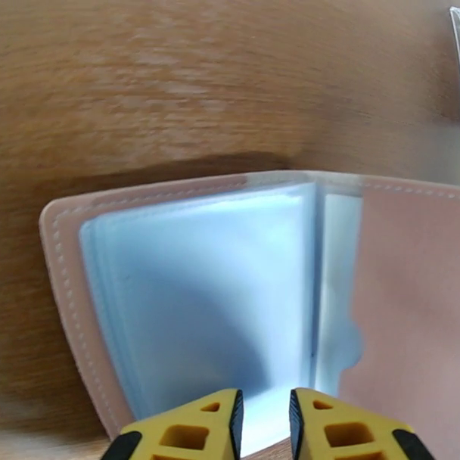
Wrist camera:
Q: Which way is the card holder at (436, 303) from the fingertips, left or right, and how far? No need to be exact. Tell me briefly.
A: Looks like 4 cm to the right.
